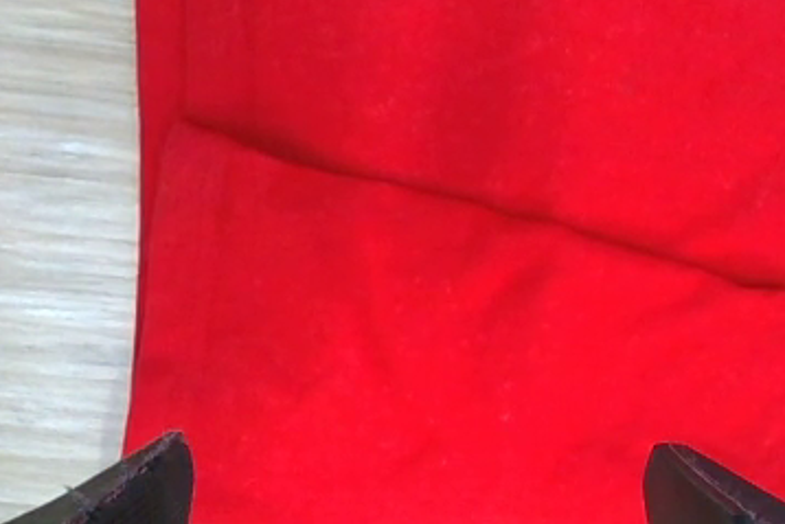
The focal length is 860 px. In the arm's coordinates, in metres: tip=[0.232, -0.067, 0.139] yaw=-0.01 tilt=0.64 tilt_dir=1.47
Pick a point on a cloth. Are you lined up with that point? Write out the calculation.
Cloth: at (577, 141)
Where the gripper would land if it went straight down: (402, 312)
Error right in the picture ≈ 0.053 m
Error up in the picture ≈ 0.053 m
Picture right, in the arm's axes = (cos(yaw), sin(yaw)) = (cos(-0.01), sin(-0.01)) = (1.000, -0.010)
Picture up, in the arm's axes = (-sin(yaw), cos(yaw)) = (0.010, 1.000)
Move = error right × picture right + error up × picture up = 0.053 × (1.000, -0.010) + 0.053 × (0.010, 1.000) = (0.054, 0.052) m
Goal = tip + move = (0.232, -0.067) + (0.054, 0.052) = (0.286, -0.015) m
Distance to move = √(0.054² + 0.052²) = 0.075 m
Lined up (within 0.02 m)? 0.075 ≥ 0.02, so no
